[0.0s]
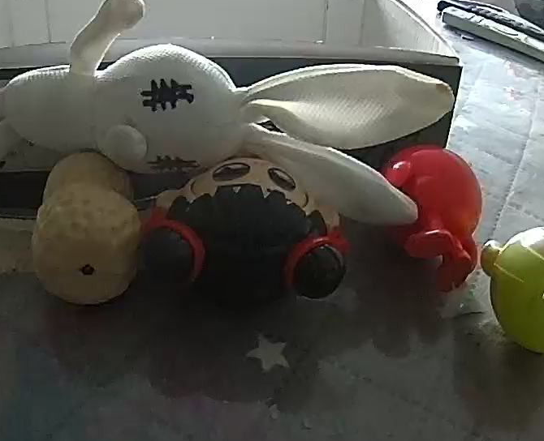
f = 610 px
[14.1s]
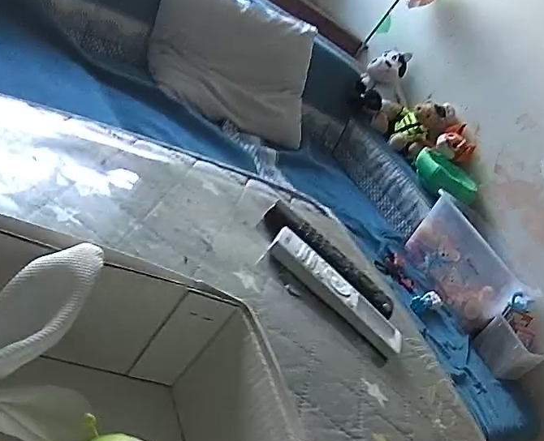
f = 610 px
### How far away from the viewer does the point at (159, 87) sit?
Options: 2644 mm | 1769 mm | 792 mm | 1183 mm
1769 mm

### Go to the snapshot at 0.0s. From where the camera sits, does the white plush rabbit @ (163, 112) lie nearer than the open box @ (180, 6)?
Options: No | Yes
Yes

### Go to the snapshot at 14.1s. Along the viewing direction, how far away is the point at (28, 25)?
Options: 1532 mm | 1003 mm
1532 mm

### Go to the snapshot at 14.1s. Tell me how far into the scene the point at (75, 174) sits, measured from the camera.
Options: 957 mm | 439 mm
439 mm

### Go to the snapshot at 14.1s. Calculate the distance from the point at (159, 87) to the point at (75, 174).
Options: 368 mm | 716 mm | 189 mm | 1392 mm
1392 mm

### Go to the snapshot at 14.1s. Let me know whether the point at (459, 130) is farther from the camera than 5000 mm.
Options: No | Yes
No

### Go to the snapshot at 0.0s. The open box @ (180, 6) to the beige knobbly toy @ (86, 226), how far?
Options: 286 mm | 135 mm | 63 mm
286 mm

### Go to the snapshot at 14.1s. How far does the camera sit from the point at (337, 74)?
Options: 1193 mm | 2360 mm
2360 mm

